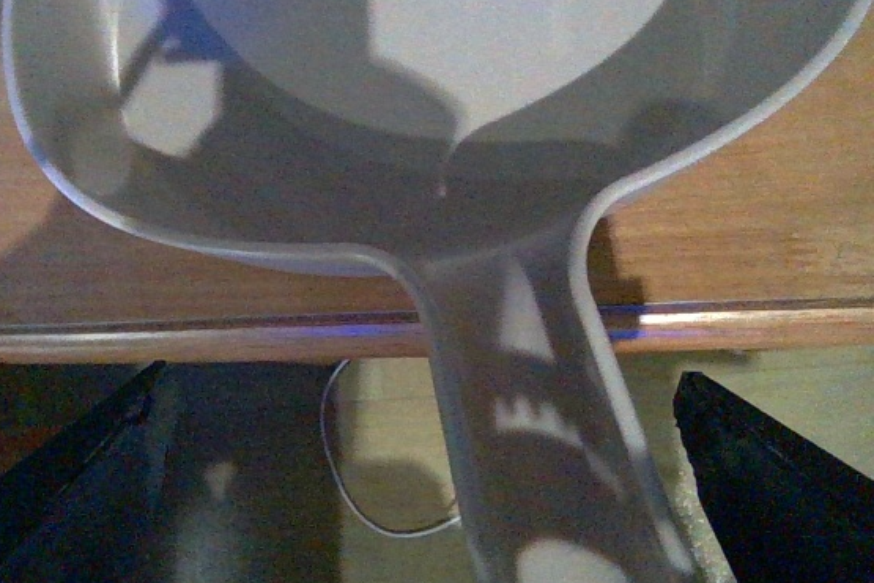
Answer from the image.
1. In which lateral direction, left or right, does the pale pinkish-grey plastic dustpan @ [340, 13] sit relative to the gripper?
Easy: left.
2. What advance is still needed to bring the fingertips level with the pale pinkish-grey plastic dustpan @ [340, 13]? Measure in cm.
That'd be 14.1 centimetres.
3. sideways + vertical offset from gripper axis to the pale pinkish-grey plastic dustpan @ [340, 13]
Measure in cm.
Move the gripper 1.8 centimetres to the left and 3.6 centimetres up.
